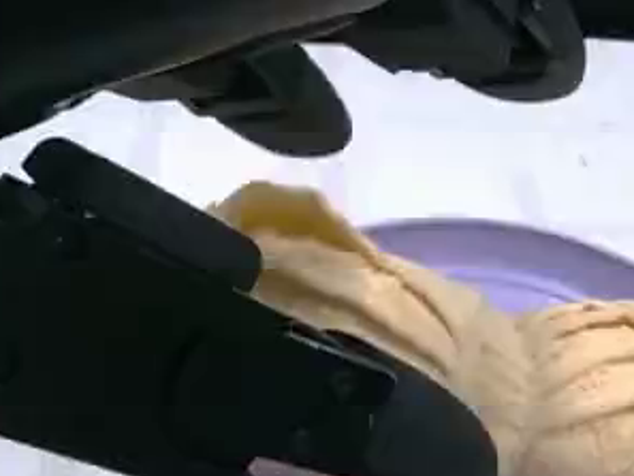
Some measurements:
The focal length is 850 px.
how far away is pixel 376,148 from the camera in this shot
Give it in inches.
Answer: 16.8
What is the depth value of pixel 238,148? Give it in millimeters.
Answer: 421
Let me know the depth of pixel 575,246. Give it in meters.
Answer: 0.322
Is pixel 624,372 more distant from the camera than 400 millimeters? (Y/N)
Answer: N
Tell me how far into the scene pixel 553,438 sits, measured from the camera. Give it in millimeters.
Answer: 216
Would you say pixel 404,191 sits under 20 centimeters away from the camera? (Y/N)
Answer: N
